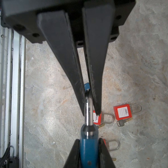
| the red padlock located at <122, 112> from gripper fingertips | 8.9 in |
